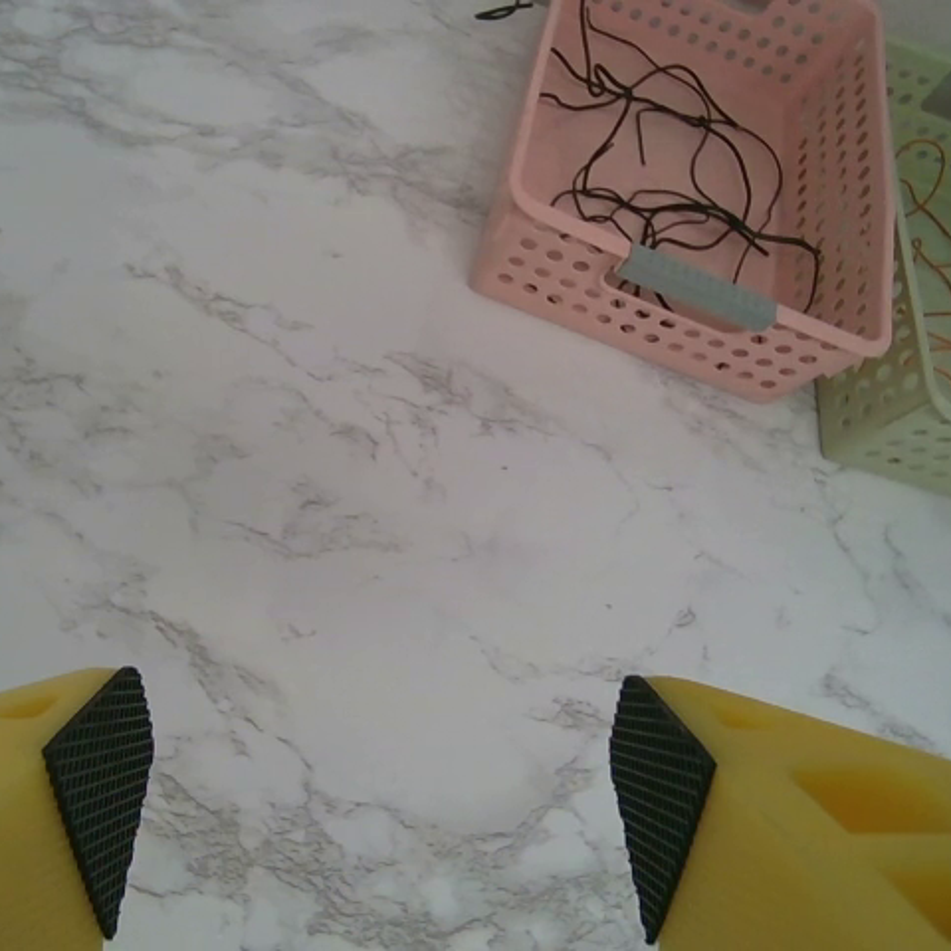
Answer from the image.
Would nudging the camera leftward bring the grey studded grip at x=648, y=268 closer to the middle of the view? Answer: no
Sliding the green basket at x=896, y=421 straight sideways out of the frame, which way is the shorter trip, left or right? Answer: right
